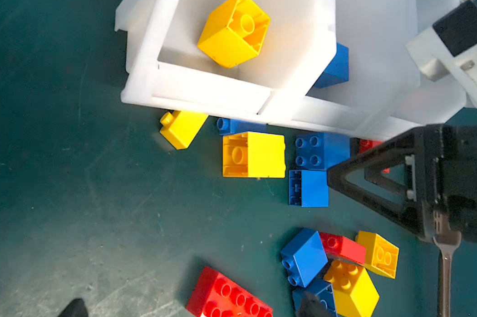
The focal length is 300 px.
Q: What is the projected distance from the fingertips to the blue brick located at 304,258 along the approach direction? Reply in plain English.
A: The fingertips would draw level with the blue brick located at 304,258 after a forward move of 12.7 cm.
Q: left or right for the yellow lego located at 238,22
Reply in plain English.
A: Relative to the gripper, the yellow lego located at 238,22 is on the right.
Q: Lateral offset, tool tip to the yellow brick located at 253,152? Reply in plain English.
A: Lining my fingers up with the yellow brick located at 253,152 takes a sideways move of 4.6 cm right.
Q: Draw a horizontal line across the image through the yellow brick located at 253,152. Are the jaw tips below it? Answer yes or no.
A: Yes.
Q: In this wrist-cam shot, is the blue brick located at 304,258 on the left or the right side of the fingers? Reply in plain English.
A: To grasp the blue brick located at 304,258, the jaws have to slide right.
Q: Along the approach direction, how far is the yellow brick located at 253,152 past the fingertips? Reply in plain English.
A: To be level with the yellow brick located at 253,152, the gripper must still advance 13.0 cm.
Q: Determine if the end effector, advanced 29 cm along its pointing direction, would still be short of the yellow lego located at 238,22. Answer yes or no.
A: no
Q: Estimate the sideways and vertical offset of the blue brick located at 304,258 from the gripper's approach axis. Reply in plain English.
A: Aligning the claw with the blue brick located at 304,258 in the gripper's own frame takes 9.9 cm right and 12.8 cm down.
